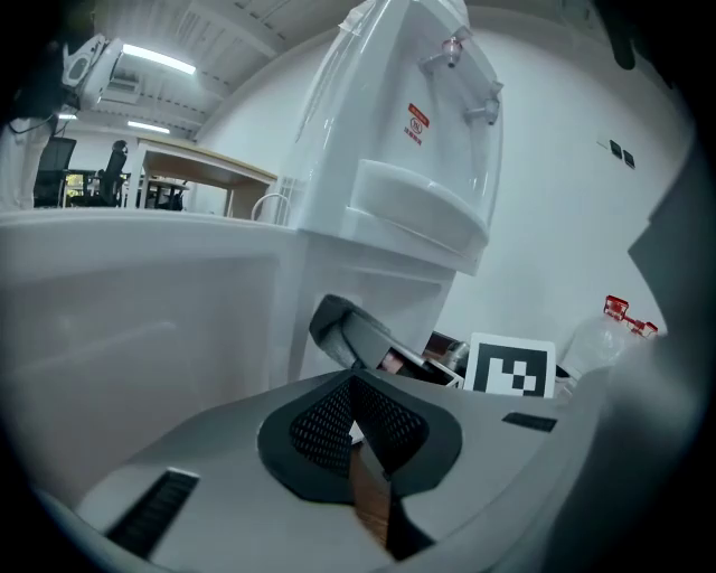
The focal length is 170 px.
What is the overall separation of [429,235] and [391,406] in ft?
0.442

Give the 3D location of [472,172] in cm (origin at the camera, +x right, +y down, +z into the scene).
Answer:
(14.7, -14.2, 16.6)

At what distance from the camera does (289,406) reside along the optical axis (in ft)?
0.204

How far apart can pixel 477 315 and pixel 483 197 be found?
0.623 meters

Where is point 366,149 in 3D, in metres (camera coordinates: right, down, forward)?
(0.006, -0.091, 0.096)

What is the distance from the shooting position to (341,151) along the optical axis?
0.085 m

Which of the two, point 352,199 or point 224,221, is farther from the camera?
point 352,199

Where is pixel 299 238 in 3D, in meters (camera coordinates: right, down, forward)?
(-0.039, -0.031, 0.108)

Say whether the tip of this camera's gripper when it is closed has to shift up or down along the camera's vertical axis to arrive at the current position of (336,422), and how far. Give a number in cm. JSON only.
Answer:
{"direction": "down", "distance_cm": 2.2}

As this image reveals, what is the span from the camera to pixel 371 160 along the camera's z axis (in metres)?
0.094

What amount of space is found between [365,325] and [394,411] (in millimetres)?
103

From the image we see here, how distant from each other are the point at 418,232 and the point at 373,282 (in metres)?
0.262

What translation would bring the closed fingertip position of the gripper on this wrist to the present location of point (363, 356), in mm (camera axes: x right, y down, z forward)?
(-2, 15, 43)

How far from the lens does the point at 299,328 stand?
155mm

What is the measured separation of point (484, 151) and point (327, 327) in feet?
1.013

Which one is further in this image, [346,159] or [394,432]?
[346,159]

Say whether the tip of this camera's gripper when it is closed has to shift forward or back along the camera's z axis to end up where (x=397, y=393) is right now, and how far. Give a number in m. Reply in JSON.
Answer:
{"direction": "back", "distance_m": 0.037}

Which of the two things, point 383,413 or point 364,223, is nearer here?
point 383,413

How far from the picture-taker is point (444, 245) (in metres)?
0.165

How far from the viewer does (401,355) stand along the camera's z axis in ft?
0.455

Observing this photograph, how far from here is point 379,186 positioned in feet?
0.323

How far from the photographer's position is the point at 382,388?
0.254ft

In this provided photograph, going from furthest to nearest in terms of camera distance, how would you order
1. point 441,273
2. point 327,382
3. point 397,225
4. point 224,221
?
point 441,273 → point 397,225 → point 327,382 → point 224,221

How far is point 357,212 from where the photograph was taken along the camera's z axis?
4.12 inches

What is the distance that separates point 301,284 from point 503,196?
85.7 centimetres

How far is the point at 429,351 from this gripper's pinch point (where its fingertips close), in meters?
0.752

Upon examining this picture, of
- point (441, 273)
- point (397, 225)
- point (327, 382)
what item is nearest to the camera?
point (327, 382)
